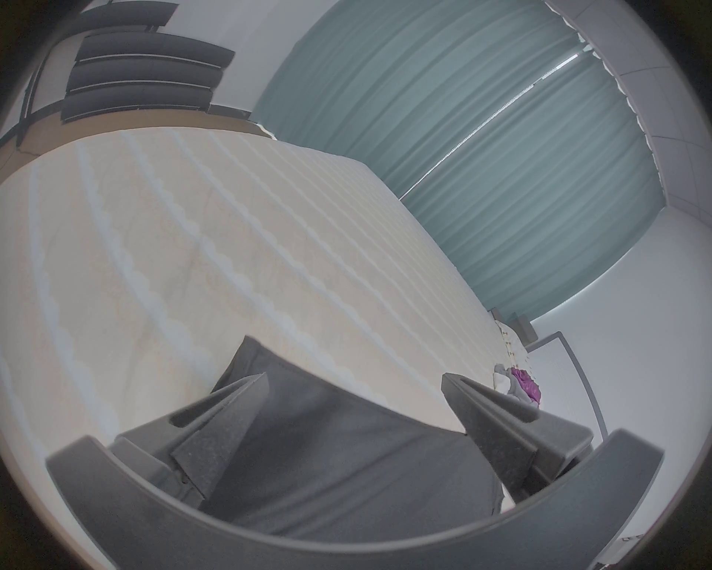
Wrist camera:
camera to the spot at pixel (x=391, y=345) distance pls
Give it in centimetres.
approximately 27.7 cm

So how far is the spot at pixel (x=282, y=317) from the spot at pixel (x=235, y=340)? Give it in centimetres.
approximately 5.3 cm

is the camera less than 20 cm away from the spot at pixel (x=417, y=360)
no

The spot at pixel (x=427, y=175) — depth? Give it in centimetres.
approximately 126.0 cm

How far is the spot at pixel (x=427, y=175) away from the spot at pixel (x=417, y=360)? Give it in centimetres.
approximately 141.1 cm

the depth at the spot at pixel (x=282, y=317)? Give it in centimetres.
approximately 18.5 cm

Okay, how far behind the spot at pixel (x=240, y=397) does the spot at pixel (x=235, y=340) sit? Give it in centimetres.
approximately 7.3 cm

